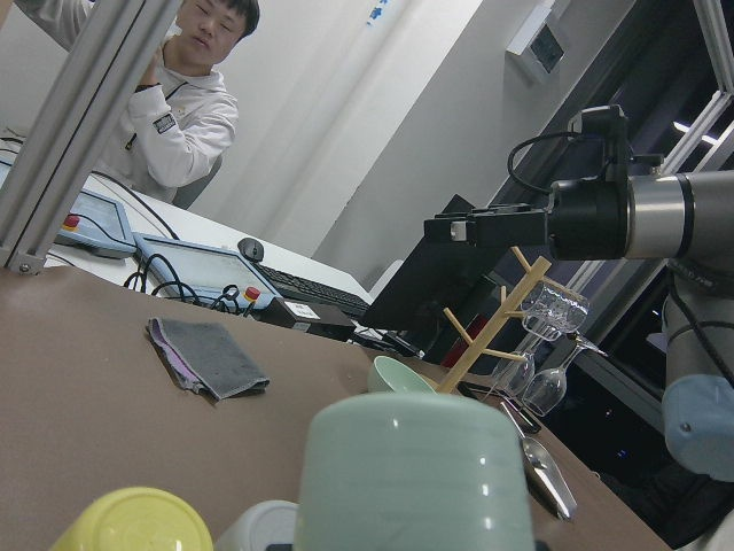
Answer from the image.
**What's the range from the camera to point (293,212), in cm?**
269.0

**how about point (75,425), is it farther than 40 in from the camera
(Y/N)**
N

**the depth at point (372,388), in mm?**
824

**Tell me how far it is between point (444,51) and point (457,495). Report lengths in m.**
2.492

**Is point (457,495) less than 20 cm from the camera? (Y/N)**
Y

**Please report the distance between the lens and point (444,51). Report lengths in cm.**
234.9

